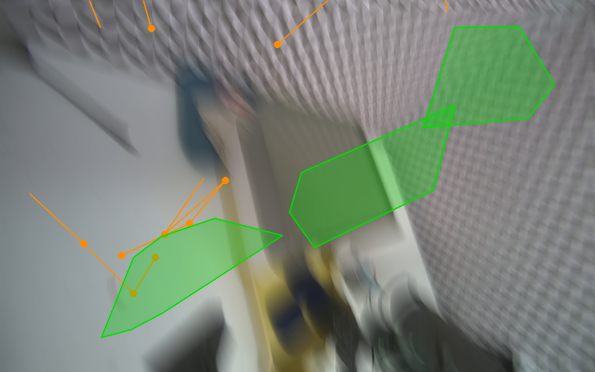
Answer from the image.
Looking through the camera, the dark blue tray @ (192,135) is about 408 millimeters away.
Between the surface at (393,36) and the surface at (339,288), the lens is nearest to the surface at (339,288).
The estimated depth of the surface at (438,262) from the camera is 794 millimeters.
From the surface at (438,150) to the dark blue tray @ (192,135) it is 798 millimeters.
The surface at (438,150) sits 783 millimeters from the camera.
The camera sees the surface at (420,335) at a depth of 261 millimeters.
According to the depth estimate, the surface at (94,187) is 306 millimeters from the camera.
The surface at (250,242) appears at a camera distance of 311 millimeters.
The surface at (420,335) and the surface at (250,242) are 252 millimeters apart.
